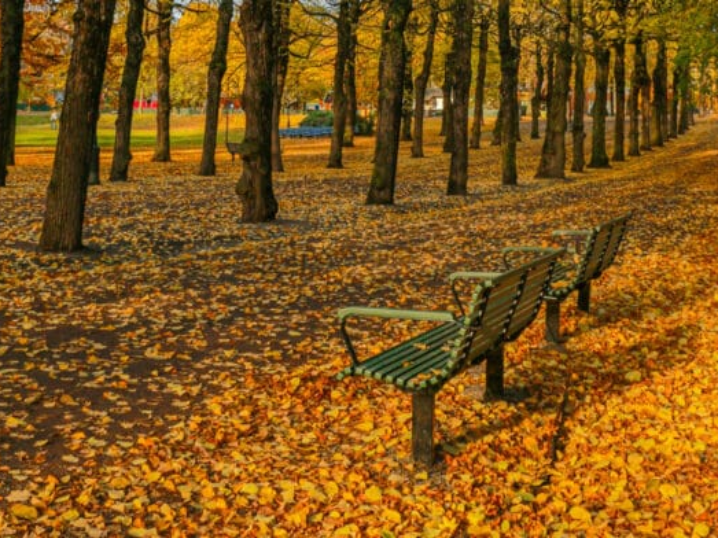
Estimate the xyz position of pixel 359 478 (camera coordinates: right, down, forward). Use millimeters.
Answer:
(1, 1287, 5351)

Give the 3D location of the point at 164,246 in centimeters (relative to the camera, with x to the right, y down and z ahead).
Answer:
(-316, -37, 1429)

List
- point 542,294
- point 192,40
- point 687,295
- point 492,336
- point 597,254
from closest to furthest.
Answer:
point 492,336 → point 542,294 → point 597,254 → point 687,295 → point 192,40

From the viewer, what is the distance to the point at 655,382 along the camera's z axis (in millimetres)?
7225

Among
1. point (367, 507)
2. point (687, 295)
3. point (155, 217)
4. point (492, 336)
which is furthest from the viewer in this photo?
point (155, 217)

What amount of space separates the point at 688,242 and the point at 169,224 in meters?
9.53

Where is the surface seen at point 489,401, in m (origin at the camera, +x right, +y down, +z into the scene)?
(1.02, 1.04, 6.76)

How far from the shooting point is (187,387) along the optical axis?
7.16m

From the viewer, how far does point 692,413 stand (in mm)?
6430

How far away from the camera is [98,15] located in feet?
41.1

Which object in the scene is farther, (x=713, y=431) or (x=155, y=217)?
(x=155, y=217)

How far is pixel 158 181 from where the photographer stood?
85.4 ft

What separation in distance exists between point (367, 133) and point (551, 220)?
4384 centimetres

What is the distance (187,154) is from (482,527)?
38.7 meters

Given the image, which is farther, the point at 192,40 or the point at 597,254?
the point at 192,40

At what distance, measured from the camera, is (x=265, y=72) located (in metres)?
16.3

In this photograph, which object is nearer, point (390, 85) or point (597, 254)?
point (597, 254)

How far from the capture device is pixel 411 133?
54.2 metres

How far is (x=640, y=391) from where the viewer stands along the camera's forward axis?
6.99m

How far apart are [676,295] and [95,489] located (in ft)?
25.2

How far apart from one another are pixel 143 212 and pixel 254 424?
1310cm

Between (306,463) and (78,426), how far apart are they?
172 centimetres

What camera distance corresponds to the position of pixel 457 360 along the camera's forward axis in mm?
5478
